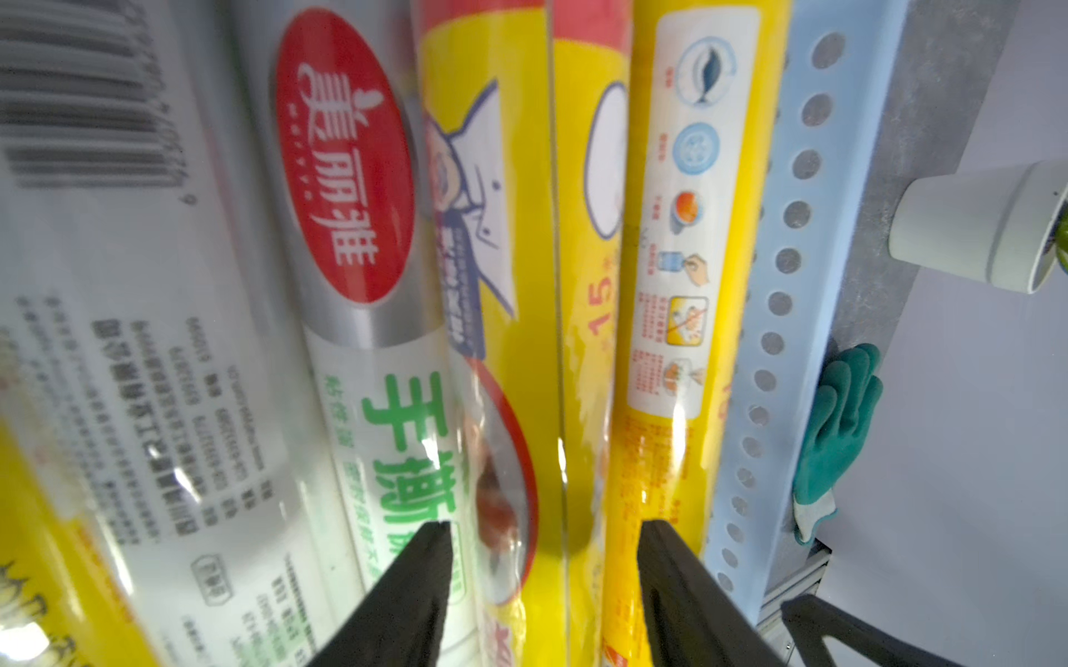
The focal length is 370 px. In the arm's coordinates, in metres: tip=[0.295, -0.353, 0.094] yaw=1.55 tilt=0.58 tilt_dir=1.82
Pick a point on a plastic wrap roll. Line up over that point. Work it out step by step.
Plastic wrap roll: pixel (520, 65)
Spot straight below the gripper: (537, 540)
Error right in the image ≈ -0.006 m
Error up in the image ≈ 0.095 m
Image right, in the arm's axes = (cos(yaw), sin(yaw)) = (cos(1.55), sin(1.55)) = (0.021, 1.000)
Image up, in the arm's axes = (-sin(yaw), cos(yaw)) = (-1.000, 0.021)
Move = error right · image right + error up · image up = -0.006 · (0.021, 1.000) + 0.095 · (-1.000, 0.021) = (-0.095, -0.004) m
New position = tip + move = (0.295, -0.353) + (-0.095, -0.004) = (0.200, -0.357) m
Length of the move = √((-0.095)² + (-0.004)²) = 0.095 m
Lined up before the move (within 0.02 m)? 0.095 ≥ 0.02, so no
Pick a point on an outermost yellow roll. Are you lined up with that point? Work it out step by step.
Outermost yellow roll: pixel (706, 70)
Spot straight below the gripper: (537, 540)
Error right in the image ≈ 0.036 m
Error up in the image ≈ 0.100 m
Image right, in the arm's axes = (cos(yaw), sin(yaw)) = (cos(1.55), sin(1.55)) = (0.021, 1.000)
Image up, in the arm's axes = (-sin(yaw), cos(yaw)) = (-1.000, 0.021)
Move = error right · image right + error up · image up = 0.036 · (0.021, 1.000) + 0.100 · (-1.000, 0.021) = (-0.099, 0.038) m
New position = tip + move = (0.295, -0.353) + (-0.099, 0.038) = (0.196, -0.315) m
Length of the move = √((-0.099)² + 0.038²) = 0.106 m
Lined up (within 0.02 m)? 0.106 ≥ 0.02, so no
